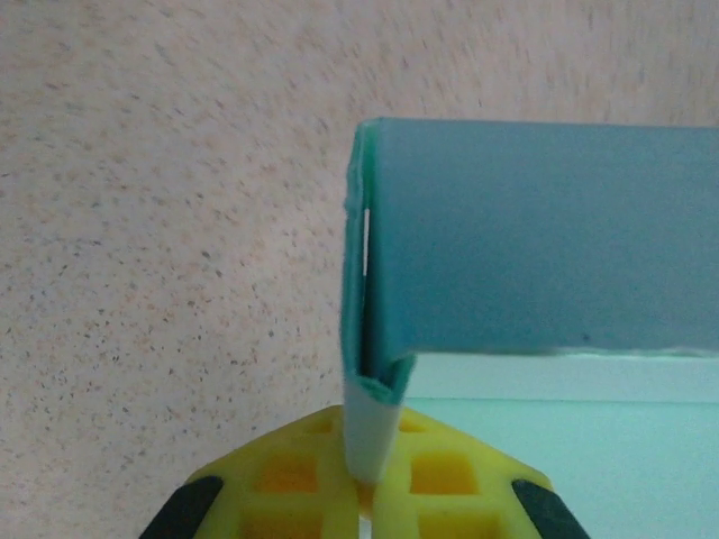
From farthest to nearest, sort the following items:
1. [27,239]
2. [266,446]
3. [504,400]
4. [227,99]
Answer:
[27,239] > [227,99] > [504,400] > [266,446]

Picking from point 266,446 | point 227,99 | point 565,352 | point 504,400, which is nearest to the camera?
point 565,352

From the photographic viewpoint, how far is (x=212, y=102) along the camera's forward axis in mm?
215

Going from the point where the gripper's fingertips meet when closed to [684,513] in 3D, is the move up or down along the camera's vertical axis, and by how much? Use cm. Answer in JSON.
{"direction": "down", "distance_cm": 4.3}

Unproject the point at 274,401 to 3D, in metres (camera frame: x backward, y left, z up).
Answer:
(-0.226, 0.044, -0.069)

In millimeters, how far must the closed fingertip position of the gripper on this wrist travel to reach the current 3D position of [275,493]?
36

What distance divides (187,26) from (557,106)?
0.18 m

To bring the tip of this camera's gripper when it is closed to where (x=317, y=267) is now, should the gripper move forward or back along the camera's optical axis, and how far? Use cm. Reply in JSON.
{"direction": "forward", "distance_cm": 12.3}

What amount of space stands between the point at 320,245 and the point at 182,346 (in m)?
0.09

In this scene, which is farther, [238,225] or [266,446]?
[238,225]

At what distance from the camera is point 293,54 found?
0.680 feet

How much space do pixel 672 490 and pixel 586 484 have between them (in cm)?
2.7

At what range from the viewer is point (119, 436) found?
0.786 feet

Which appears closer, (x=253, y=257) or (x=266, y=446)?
(x=266, y=446)

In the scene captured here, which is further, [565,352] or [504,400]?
[504,400]

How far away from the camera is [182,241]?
0.22 meters

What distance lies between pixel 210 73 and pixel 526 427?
20.6 centimetres

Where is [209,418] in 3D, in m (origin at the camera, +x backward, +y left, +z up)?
(-0.231, 0.080, -0.079)

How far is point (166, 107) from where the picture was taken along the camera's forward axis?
8.57 inches

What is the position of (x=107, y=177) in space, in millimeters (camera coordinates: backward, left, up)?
(-226, 131, 47)

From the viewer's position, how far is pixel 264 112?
212 millimetres

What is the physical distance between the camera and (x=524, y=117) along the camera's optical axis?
197 millimetres

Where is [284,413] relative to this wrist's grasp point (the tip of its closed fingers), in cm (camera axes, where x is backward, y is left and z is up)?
(-13.3, 4.0, -4.1)

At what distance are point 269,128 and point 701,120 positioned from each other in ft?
0.64

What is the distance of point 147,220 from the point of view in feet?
0.74

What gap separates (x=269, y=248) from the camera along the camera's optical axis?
0.715ft

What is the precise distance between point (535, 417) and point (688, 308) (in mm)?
94
